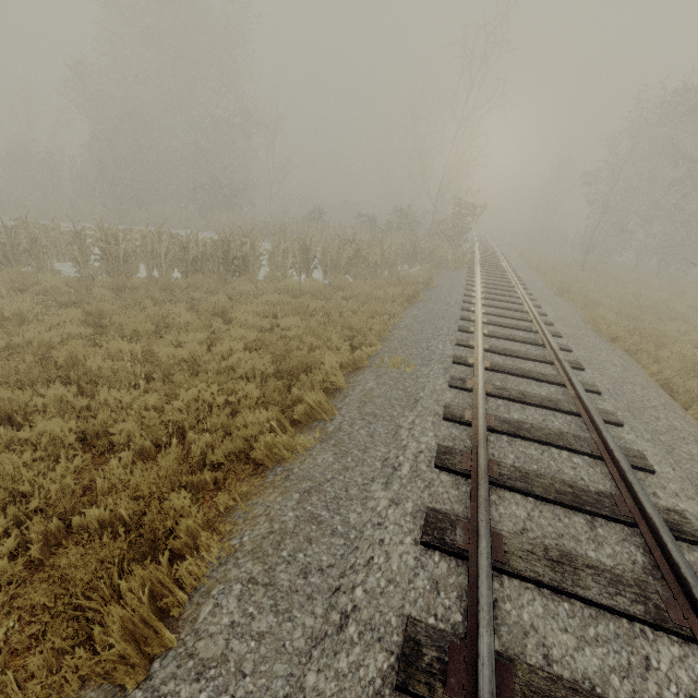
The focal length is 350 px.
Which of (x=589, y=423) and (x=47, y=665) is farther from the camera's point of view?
(x=589, y=423)

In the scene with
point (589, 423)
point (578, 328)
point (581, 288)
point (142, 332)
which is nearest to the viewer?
point (589, 423)

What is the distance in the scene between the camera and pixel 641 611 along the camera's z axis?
260cm

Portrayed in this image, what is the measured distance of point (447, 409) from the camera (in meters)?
4.99

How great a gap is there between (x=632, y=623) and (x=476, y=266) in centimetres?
1793

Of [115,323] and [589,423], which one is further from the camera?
[115,323]

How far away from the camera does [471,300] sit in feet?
37.3

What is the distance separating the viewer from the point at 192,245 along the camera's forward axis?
40.1 ft

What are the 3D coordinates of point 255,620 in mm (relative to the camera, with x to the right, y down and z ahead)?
(-665, 1934, 2490)

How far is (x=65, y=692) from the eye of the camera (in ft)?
7.58

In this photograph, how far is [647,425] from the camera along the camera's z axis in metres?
5.46

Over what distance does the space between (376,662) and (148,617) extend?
153 centimetres

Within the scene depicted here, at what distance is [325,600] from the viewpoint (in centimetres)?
266

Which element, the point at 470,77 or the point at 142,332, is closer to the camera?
the point at 142,332

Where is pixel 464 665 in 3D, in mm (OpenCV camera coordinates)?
(717, 1975, 2176)

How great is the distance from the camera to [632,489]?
3.61 metres

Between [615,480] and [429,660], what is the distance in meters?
3.04

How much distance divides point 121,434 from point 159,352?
1990mm

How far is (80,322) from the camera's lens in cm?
742

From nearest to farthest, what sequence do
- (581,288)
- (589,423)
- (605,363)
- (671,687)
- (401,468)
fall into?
(671,687) → (401,468) → (589,423) → (605,363) → (581,288)

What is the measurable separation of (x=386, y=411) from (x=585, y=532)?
2.64 metres

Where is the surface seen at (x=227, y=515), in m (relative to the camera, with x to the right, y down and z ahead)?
(-1.28, 1.75, 3.68)
